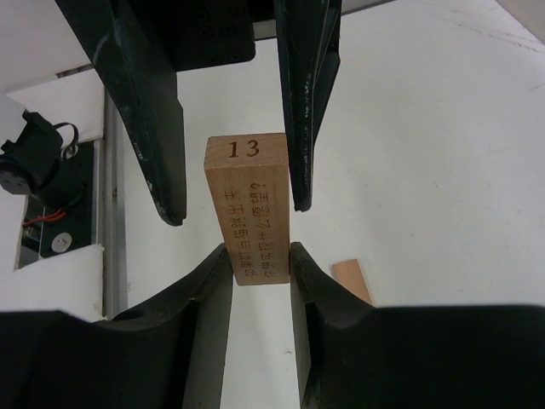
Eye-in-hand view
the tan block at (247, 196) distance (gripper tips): 46 mm.
